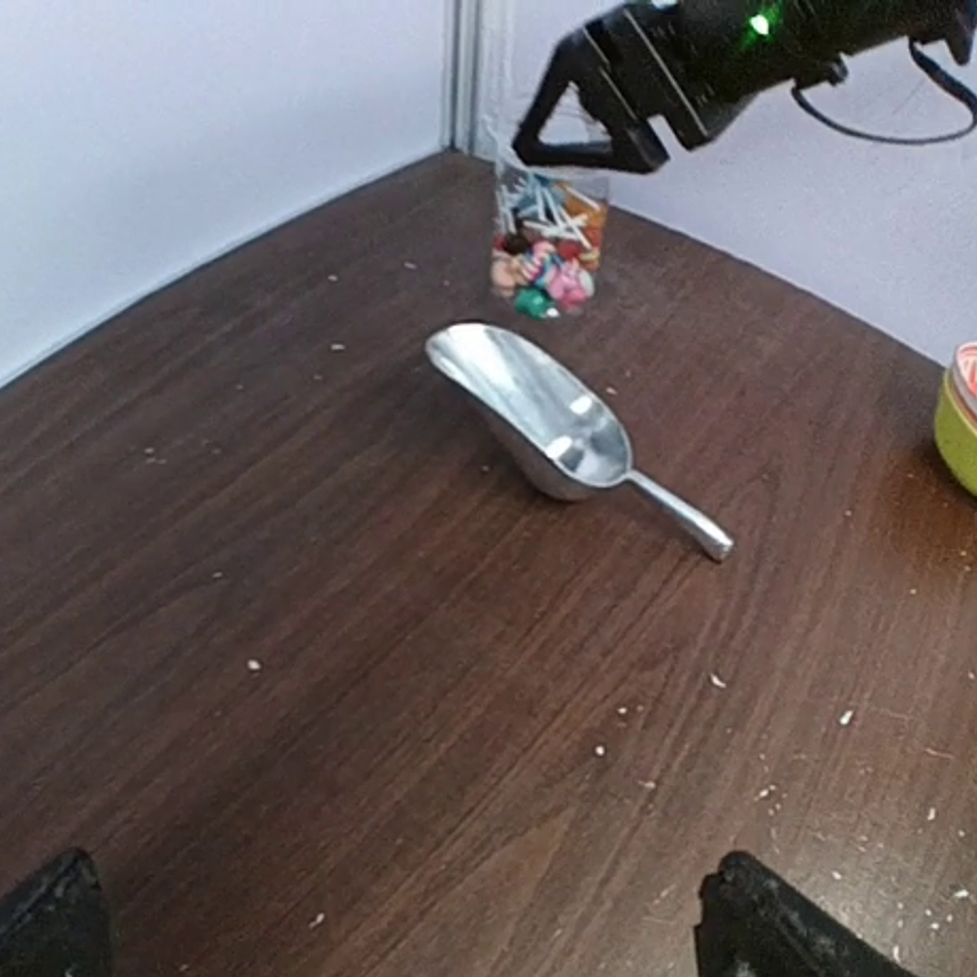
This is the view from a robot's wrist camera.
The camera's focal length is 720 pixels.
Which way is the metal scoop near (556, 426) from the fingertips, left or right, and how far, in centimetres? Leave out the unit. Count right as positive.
7.6
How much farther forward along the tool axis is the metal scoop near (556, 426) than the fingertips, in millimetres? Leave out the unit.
278
